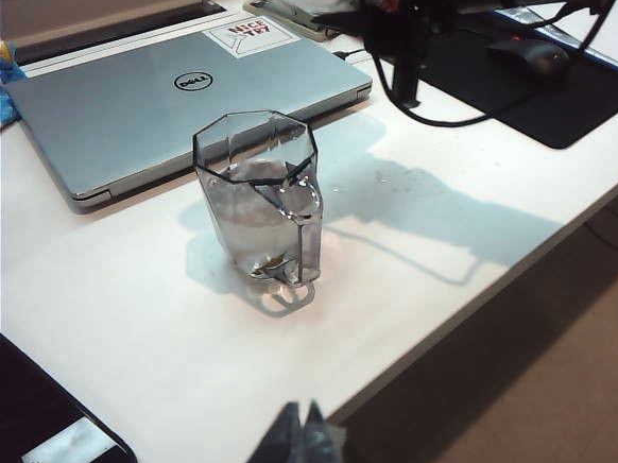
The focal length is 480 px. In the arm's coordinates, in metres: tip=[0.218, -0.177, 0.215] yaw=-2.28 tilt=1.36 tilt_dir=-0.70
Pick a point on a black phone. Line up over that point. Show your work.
Black phone: pixel (53, 440)
Going straight down, the gripper lands: below the picture
Offset right in the picture ≈ -0.156 m
Offset up in the picture ≈ 0.074 m
Picture right, in the arm's axes = (cos(yaw), sin(yaw)) = (cos(-2.28), sin(-2.28)) = (-0.651, -0.759)
Picture up, in the arm's axes = (-sin(yaw), cos(yaw)) = (0.759, -0.651)
Move = offset right × picture right + offset up × picture up = -0.156 × (-0.651, -0.759) + 0.074 × (0.759, -0.651) = (0.158, 0.070) m
Goal = tip + move = (0.218, -0.177) + (0.158, 0.070) = (0.376, -0.107) m
Distance to move = √(0.158² + 0.070²) = 0.173 m
Lined up already (within 0.02 m)? 0.173 ≥ 0.02, so no
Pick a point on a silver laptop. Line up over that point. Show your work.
Silver laptop: pixel (114, 120)
Going straight down, the gripper lands: below the picture
Offset right in the picture ≈ -0.222 m
Offset up in the picture ≈ 0.366 m
Picture right, in the arm's axes = (cos(yaw), sin(yaw)) = (cos(-2.28), sin(-2.28)) = (-0.651, -0.759)
Picture up, in the arm's axes = (-sin(yaw), cos(yaw)) = (0.759, -0.651)
Move = offset right × picture right + offset up × picture up = -0.222 × (-0.651, -0.759) + 0.366 × (0.759, -0.651) = (0.422, -0.070) m
Goal = tip + move = (0.218, -0.177) + (0.422, -0.070) = (0.640, -0.247) m
Distance to move = √(0.422² + (-0.070)²) = 0.428 m
Lined up already (within 0.02 m)? 0.428 ≥ 0.02, so no
